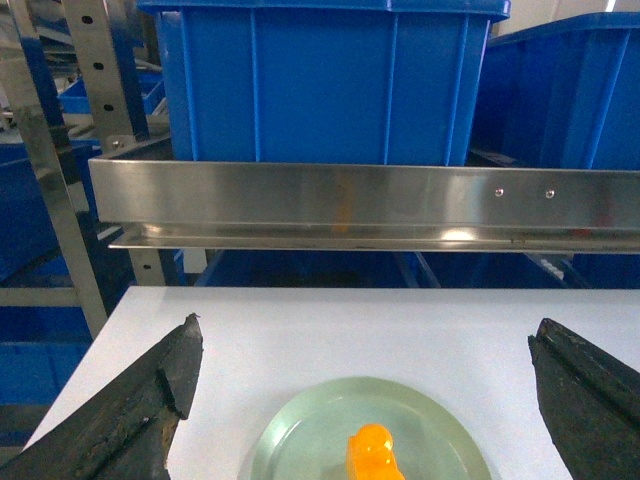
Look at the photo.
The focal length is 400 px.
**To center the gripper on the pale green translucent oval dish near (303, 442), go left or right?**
Easy: left.

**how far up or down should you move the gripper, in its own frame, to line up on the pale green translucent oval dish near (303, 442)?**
The gripper should go 24.0 centimetres down.

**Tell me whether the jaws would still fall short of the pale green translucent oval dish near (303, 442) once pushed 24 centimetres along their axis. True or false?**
False.

